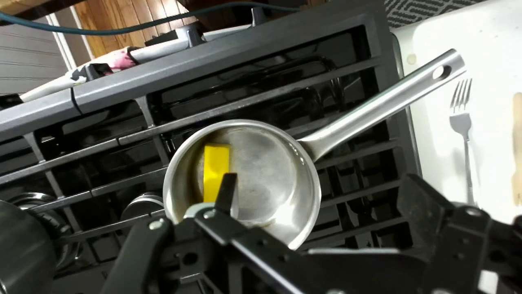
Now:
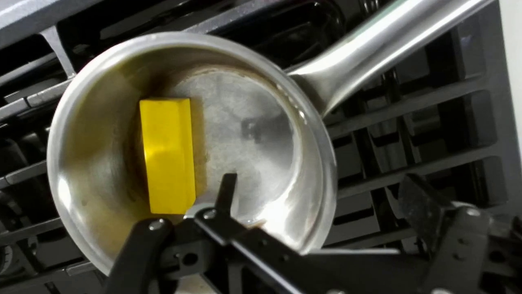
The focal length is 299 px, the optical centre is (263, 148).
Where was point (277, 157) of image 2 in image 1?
[280, 182]
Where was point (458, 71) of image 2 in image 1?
[388, 134]
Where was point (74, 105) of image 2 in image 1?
[184, 151]
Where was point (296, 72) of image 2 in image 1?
[301, 139]
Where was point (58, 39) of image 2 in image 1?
[146, 103]
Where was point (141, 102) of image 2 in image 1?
[205, 146]
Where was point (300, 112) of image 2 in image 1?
[300, 158]
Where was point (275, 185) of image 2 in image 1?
[279, 199]
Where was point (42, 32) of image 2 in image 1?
[136, 99]
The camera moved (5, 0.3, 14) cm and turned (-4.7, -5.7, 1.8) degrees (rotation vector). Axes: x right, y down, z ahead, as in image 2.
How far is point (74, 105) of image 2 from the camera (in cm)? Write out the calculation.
In image 1: (184, 151)
Lens distortion: small
With the camera's turn undone = (184, 151) rotated by (4.7, 5.7, -1.8) degrees = (215, 129)
Shift in x = 215 - 74 = 141 px
Pixels from centre = 215 - 263 = -48 px
Depth = (focal length * move right - pixels from centre * move ahead) / shift = (299 * 5 - (-48) * 14) / 141 = (1495 - (-672)) / 141 = 2167 / 141 = 15.4 cm
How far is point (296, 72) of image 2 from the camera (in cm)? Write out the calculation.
In image 1: (301, 139)
Lens distortion: small
With the camera's turn undone = (301, 139) rotated by (4.7, 5.7, -1.8) degrees = (331, 112)
Shift in y = 112 - 72 = 40 px
Pixels from centre = 112 - 148 = -36 px
Depth = (focal length * move down - pixels from centre * move ahead) / shift = (299 * 0.3 - (-36) * 14) / 40 = (89.7 - (-504)) / 40 = 593.7 / 40 = 14.8 cm
